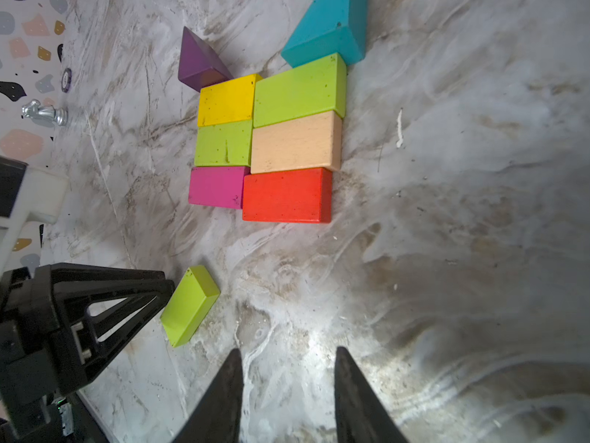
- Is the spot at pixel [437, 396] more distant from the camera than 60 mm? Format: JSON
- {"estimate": true}
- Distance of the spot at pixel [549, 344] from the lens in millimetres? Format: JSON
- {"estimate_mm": 99}
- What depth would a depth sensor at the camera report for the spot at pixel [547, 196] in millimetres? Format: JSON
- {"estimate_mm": 102}
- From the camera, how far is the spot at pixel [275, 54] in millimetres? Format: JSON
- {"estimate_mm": 179}
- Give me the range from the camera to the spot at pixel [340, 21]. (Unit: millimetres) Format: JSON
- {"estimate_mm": 120}
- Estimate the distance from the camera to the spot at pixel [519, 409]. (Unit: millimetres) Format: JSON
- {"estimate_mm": 103}
